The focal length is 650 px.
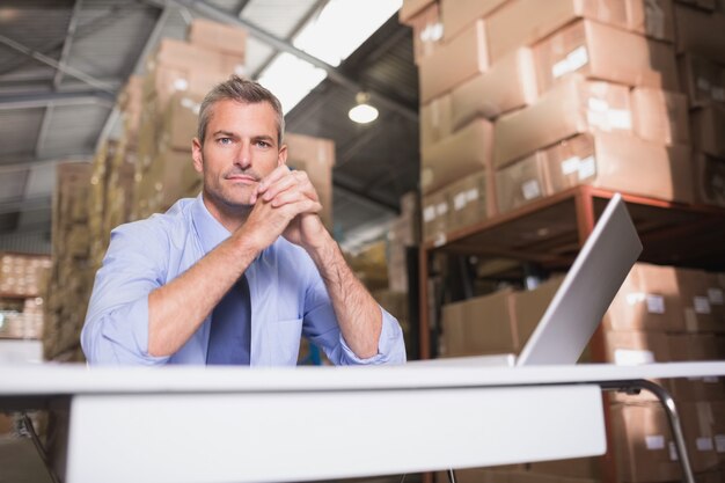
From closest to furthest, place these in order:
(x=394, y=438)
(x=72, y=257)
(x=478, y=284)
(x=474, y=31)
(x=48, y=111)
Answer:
(x=394, y=438) → (x=474, y=31) → (x=478, y=284) → (x=72, y=257) → (x=48, y=111)

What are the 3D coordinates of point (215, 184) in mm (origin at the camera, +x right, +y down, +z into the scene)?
(-322, -125, 1420)

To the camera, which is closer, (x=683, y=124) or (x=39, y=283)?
(x=683, y=124)

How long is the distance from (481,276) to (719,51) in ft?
5.69

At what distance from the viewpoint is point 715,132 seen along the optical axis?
8.38 feet

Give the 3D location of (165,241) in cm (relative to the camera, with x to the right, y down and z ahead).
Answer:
(-40, 0, 131)

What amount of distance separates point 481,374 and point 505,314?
190 cm

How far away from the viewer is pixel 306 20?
6602mm

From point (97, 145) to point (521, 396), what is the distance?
11080 millimetres

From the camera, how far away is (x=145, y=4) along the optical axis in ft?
21.4

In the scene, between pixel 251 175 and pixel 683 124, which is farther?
pixel 683 124

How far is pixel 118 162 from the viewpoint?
4840mm

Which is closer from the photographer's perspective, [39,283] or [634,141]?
[634,141]

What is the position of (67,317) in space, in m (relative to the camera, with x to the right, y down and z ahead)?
(-2.54, 0.66, 5.58)

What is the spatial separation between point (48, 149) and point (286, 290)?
32.7ft

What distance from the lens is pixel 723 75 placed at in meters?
2.71

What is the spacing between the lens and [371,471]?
61 centimetres

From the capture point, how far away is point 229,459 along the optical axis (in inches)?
22.0

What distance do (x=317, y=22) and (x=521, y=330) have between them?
495cm

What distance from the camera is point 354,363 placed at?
1.33m

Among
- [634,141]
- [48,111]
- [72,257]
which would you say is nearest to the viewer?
[634,141]

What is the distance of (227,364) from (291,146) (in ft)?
8.33

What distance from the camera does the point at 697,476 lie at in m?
2.08
